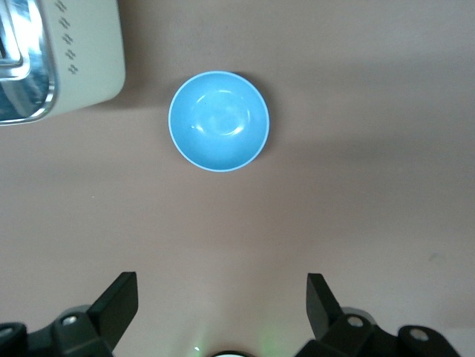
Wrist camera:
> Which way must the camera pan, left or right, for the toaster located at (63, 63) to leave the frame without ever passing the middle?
right
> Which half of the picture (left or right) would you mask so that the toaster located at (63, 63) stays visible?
right
